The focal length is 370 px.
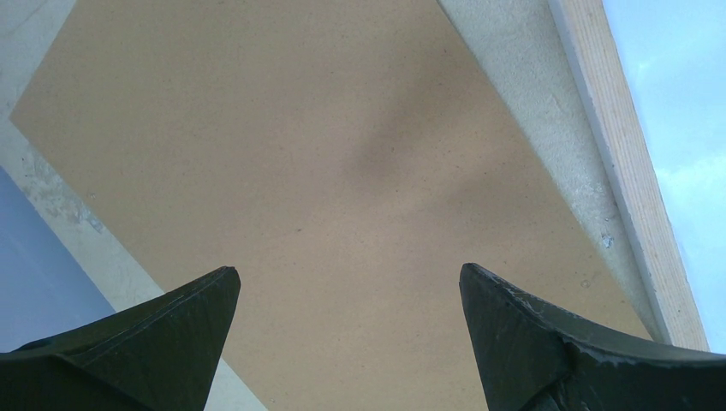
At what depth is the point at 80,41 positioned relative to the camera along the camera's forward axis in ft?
0.810

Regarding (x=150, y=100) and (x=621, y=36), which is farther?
(x=150, y=100)

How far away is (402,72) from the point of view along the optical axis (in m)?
0.199

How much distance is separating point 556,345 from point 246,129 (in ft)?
0.709

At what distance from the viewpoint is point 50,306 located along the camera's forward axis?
355 mm

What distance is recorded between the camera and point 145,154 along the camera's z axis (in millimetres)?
268

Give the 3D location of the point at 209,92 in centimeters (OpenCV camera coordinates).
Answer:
(-10.2, -7.4, 23.5)

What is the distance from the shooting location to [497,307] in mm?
107

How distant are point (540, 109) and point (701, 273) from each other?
0.410 ft

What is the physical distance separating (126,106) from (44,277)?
226mm

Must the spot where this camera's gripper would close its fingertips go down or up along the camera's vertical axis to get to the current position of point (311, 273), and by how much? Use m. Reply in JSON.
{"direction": "down", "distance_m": 0.022}

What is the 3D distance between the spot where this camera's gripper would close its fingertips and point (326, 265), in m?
0.116

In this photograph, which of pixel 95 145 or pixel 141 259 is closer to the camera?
pixel 95 145

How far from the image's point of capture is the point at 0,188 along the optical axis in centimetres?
33.1

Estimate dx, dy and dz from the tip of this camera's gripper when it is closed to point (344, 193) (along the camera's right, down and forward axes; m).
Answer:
(-0.007, -0.035, 0.087)

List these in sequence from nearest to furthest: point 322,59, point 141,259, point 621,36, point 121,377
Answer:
point 121,377, point 621,36, point 322,59, point 141,259

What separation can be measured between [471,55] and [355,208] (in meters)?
0.111

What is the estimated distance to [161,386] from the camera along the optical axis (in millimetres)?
91

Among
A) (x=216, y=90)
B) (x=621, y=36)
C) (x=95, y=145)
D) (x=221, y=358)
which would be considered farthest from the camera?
(x=221, y=358)

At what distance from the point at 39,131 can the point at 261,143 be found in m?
0.199

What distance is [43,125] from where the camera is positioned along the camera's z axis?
285 millimetres

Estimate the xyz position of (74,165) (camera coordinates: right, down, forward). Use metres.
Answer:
(-0.236, -0.035, 0.292)

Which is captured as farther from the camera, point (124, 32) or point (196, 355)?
point (124, 32)

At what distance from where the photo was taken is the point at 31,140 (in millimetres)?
295

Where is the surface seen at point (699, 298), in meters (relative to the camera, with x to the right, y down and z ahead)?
(0.182, 0.049, 0.200)

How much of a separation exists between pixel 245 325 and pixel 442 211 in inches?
7.74

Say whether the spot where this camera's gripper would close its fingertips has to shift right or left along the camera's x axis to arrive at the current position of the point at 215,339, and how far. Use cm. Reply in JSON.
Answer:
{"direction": "left", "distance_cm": 4.4}
